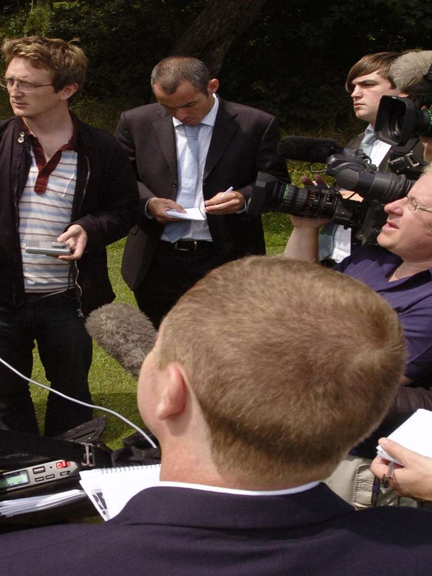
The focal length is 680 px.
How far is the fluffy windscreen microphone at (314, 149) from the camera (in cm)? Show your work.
Edge pixels: (278, 146), (341, 151)
Physical size across the view ≈ 30.9 cm
Size in the image = sqrt((341 - 278)^2 + (151 - 146)^2) = 63 px
Distance from the camera = focal length * physical size / size in the image = 680 * 30.9 / 63 = 333.5 cm
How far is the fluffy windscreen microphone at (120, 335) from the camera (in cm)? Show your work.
Edge pixels: (89, 313), (143, 362)
Physical size across the view ≈ 18.4 cm
Size in the image = sqrt((143 - 89)^2 + (362 - 313)^2) = 73 px
Distance from the camera = focal length * physical size / size in the image = 680 * 18.4 / 73 = 171.4 cm
